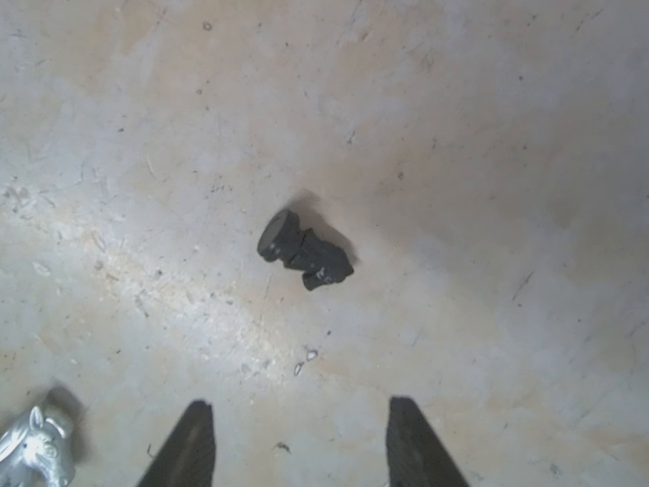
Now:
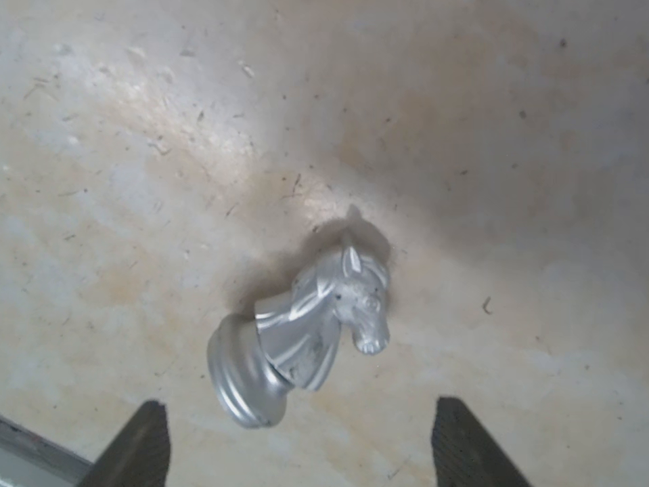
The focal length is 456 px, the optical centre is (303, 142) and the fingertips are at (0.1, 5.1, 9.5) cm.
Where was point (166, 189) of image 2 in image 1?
out of view
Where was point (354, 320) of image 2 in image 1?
[37, 464]
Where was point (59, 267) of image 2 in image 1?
out of view
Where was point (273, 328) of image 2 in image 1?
out of view
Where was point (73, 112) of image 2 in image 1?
out of view
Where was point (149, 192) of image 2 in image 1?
out of view
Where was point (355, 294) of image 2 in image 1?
[37, 443]
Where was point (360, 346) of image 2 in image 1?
[46, 485]
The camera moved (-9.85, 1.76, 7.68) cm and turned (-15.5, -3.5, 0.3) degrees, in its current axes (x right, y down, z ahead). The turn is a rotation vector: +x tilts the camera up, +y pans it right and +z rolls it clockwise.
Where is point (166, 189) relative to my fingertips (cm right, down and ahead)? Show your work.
In image 1: out of view, so can't triangulate
Estimated depth: about 12.5 cm
Right of the camera = (x - centre x) * depth / focal length = (166 - 303) * 12.5 / 456 = -3.8 cm
Down from the camera = (y - centre y) * depth / focal length = (189 - 142) * 12.5 / 456 = 1.3 cm
From the fingertips = (right, down, depth) - fingertips = (-3.8, 1.3, 12.5) - (0.1, 5.1, 9.5) = (-3.9, -3.8, 3.0) cm
Would the fingertips close on that exact spot? no
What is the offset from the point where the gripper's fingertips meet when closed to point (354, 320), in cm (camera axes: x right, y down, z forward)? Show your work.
In image 1: (37, 464)
Lens distortion: small
With the camera's turn undone = (37, 464) rotated by (15.5, 3.5, -0.3) degrees = (106, 300)
Parallax in x = 106 - 354 = -248 px
Pixels from centre = 106 - 303 = -197 px
Depth = (focal length * move right - pixels from centre * move ahead) / parallax = (456 * (-9.85) - (-197) * 7.68) / (-248) = (-4491.6 - (-1512.96)) / (-248) = -2978.64 / (-248) = 12.0 cm
Right of the camera: about 1.3 cm
Down from the camera: about 4.3 cm
From the fingertips = (right, down, depth) - fingertips = (1.3, 4.3, 12.0) - (0.1, 5.1, 9.5) = (1.2, -0.8, 2.5) cm
Would the fingertips close on that exact spot? no
